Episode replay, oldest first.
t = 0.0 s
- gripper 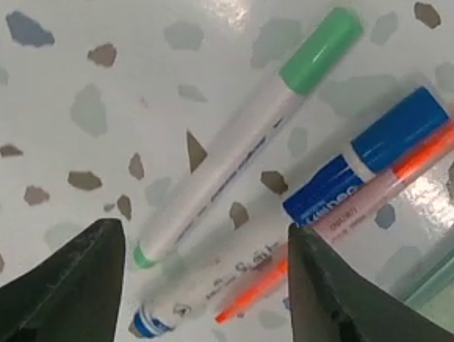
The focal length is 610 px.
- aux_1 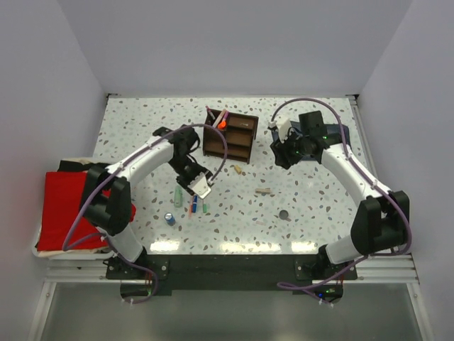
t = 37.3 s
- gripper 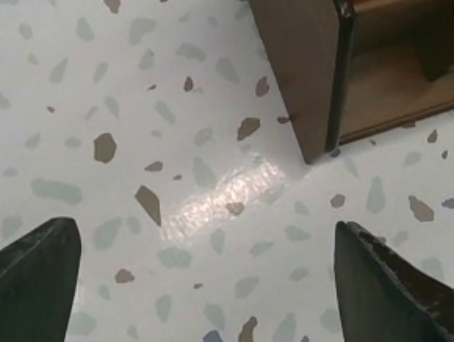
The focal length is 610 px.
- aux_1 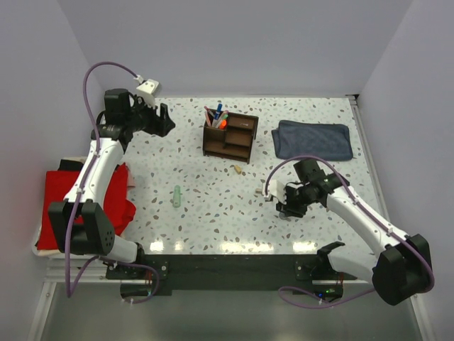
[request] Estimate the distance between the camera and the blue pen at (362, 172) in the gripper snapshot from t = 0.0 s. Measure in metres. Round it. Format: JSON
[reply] {"value_m": 0.21}
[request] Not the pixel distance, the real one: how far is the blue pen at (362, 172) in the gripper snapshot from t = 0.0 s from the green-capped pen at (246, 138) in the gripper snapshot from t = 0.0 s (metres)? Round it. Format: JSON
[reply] {"value_m": 0.04}
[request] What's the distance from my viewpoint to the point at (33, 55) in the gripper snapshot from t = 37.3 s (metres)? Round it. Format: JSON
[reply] {"value_m": 0.39}
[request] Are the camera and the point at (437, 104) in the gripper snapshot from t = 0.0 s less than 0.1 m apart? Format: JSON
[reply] {"value": false}
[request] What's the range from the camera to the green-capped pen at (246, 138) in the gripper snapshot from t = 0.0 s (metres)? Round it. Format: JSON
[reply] {"value_m": 0.22}
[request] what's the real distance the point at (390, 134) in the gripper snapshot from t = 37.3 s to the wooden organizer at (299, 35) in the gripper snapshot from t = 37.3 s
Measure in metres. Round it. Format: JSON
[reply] {"value_m": 0.11}
